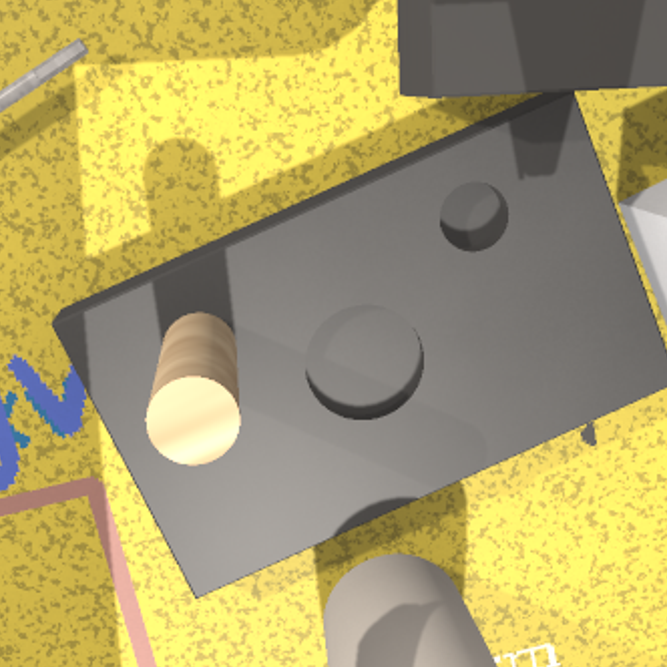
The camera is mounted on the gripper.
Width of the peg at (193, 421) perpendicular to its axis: 0.014 metres
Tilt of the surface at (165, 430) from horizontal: 0°
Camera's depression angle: 73°
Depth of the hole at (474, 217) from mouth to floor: 0.005 metres
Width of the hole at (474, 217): 0.013 metres
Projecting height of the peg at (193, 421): 0.038 metres
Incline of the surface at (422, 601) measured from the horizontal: 89°
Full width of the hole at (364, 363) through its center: 0.023 metres
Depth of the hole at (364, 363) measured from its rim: 0.003 metres
